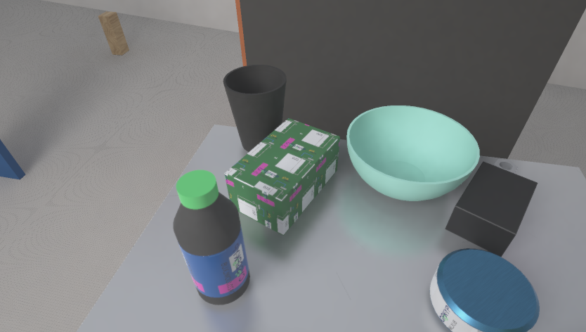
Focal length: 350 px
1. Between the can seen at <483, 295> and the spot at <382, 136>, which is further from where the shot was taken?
The spot at <382, 136> is more distant.
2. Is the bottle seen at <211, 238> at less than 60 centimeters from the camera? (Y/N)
Y
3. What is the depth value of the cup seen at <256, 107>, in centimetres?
44.3 centimeters or so.
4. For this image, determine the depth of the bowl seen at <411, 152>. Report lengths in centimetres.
The depth is 48.9 centimeters.
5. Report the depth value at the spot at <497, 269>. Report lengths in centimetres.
Looks like 32.3 centimeters.
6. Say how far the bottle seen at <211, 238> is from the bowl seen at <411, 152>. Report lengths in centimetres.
Close to 32.6 centimeters.
